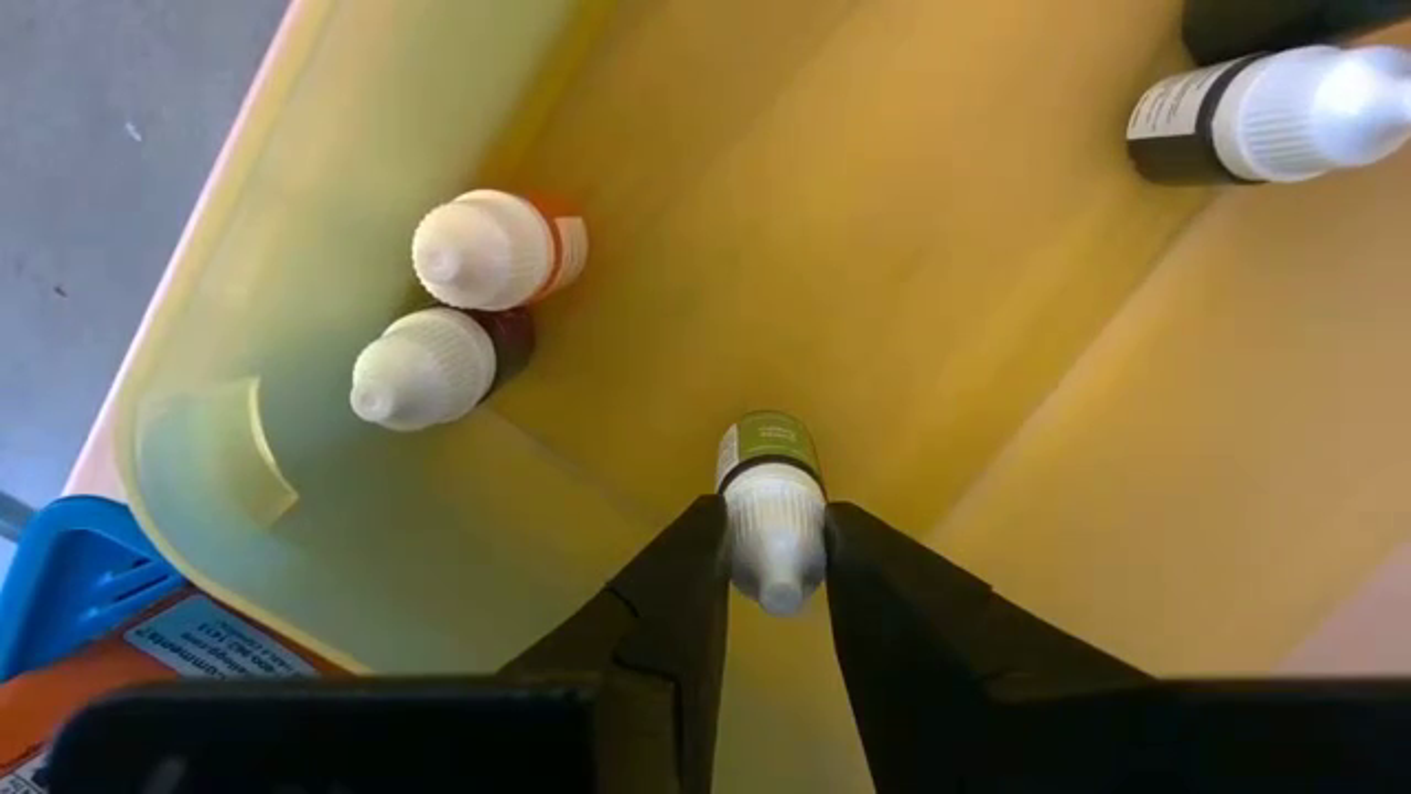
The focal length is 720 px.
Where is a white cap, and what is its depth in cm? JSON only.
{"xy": [424, 371], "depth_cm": 9.7}
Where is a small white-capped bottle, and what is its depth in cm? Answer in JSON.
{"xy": [1295, 113], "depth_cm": 9.2}
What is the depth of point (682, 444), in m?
0.148
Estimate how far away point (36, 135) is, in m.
0.808
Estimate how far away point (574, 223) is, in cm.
12.7
